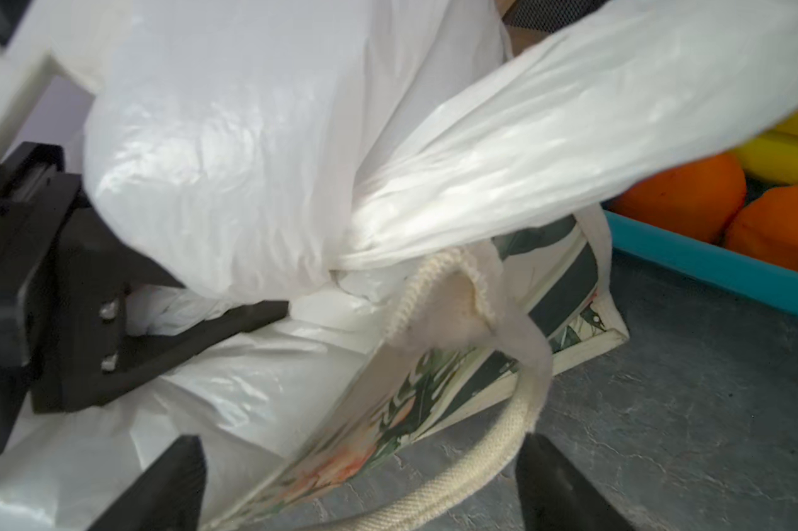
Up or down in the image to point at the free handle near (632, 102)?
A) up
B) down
A
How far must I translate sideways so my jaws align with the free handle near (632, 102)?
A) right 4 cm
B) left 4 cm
A
